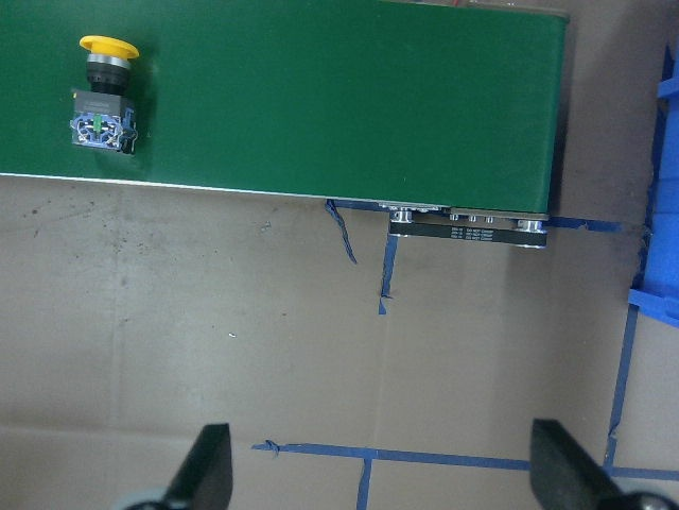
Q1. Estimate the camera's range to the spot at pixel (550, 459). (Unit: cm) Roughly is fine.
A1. 13 cm

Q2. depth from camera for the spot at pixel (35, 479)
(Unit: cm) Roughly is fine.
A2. 47 cm

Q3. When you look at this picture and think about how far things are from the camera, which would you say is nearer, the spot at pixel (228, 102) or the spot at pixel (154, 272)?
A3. the spot at pixel (228, 102)

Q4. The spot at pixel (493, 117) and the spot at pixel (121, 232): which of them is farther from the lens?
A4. the spot at pixel (121, 232)

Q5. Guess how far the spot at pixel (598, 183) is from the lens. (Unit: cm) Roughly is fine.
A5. 46 cm

